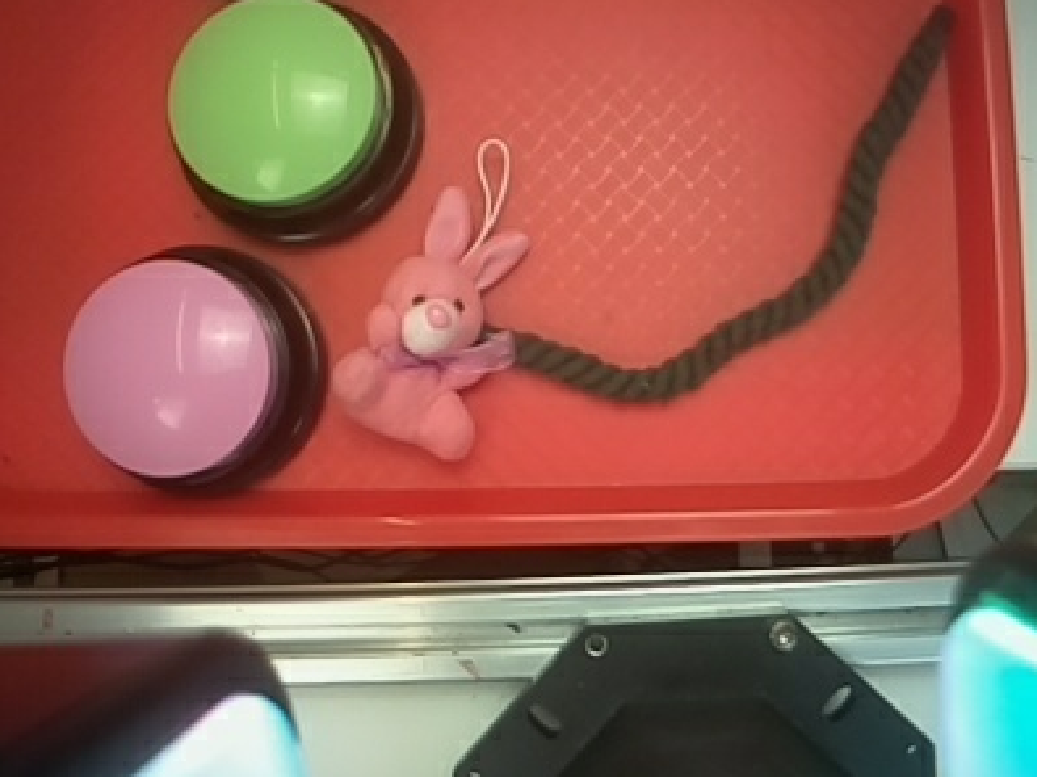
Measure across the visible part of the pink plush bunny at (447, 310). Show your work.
Real span ≈ 9.8 cm
Endpoints: (388, 437), (503, 193)
Span in the image = sqrt((503 - 388)^2 + (437 - 193)^2) = 270 px
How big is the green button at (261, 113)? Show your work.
Real span ≈ 7.2 cm
Endpoints: (198, 177), (350, 24)
Span in the image = sqrt((350 - 198)^2 + (177 - 24)^2) = 216 px
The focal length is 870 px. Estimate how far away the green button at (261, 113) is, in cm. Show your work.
Distance from the camera = focal length * real span / span in the image = 870 * 7.2 / 216 = 29.0 cm
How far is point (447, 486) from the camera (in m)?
0.31
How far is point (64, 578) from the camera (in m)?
0.30
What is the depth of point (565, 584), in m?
0.29
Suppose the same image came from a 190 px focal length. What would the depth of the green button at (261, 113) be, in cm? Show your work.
Distance from the camera = focal length * real span / span in the image = 190 * 7.2 / 216 = 6.3 cm
